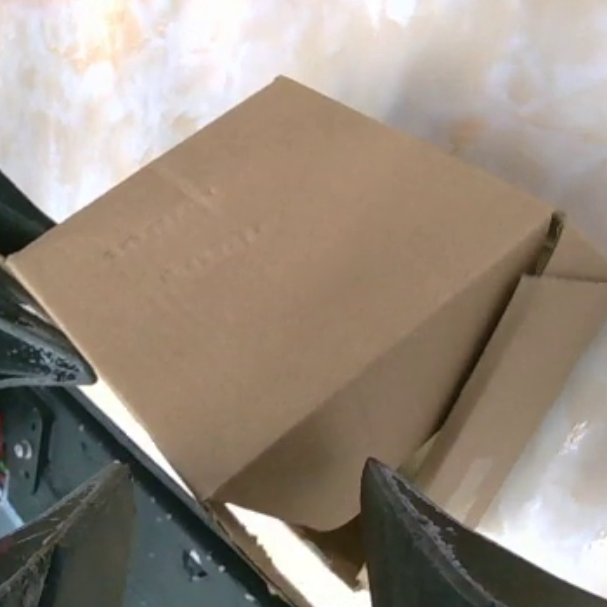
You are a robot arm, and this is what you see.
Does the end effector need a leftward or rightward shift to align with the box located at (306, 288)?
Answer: right
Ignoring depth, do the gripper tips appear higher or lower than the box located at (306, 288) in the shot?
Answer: lower
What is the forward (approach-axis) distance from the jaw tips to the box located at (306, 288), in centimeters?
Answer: 4.0
